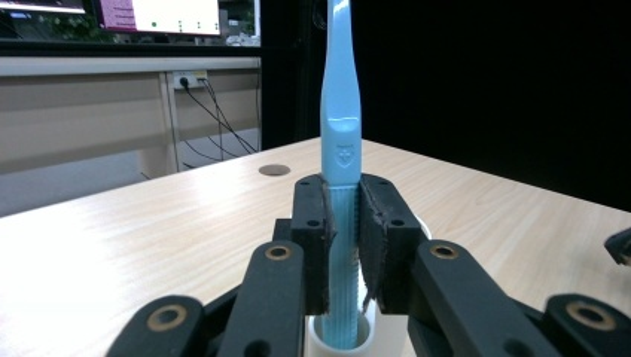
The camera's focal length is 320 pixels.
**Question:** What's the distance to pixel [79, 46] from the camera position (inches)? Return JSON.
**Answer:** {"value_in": 32}

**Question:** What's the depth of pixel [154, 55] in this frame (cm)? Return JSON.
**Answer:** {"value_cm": 94}

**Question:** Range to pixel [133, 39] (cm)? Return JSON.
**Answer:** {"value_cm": 139}

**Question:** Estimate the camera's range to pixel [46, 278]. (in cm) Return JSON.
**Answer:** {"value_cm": 26}

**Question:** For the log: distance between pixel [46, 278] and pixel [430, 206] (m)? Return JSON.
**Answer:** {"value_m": 0.39}

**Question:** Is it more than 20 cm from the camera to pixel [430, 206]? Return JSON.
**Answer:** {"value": true}

